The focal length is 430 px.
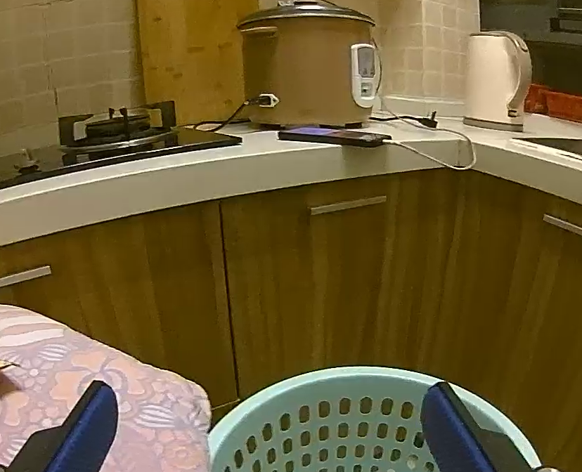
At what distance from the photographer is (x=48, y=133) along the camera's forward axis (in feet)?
2.973

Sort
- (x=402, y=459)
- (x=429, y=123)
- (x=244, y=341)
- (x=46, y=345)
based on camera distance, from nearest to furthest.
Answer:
(x=46, y=345), (x=402, y=459), (x=244, y=341), (x=429, y=123)

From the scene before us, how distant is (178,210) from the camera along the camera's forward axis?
53.4 cm

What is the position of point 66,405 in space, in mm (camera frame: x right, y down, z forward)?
(-166, 122, 270)

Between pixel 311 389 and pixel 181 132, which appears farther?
pixel 181 132

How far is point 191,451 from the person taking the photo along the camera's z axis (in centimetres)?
25.2

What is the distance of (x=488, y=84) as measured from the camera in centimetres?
91.8

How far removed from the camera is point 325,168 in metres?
0.608

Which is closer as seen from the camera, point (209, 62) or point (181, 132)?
point (181, 132)

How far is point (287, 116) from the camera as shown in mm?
774

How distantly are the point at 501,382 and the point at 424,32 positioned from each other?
3.151 feet

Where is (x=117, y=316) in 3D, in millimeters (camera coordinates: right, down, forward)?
(-228, 103, 529)

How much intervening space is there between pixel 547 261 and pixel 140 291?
0.626 metres

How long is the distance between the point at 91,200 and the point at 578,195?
0.661 m

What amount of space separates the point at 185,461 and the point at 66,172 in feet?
1.378

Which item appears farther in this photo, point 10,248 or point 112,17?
point 112,17

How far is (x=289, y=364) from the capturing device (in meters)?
0.709

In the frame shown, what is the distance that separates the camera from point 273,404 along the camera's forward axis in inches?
14.29

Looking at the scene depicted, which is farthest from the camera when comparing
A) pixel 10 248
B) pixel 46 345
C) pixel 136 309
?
pixel 136 309

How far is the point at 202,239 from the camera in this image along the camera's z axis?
56.2 cm

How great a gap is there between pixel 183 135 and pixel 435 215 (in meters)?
0.473

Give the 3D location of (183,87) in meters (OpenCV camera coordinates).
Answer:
(-0.254, -0.364, 0.984)

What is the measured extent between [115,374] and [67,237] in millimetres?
230
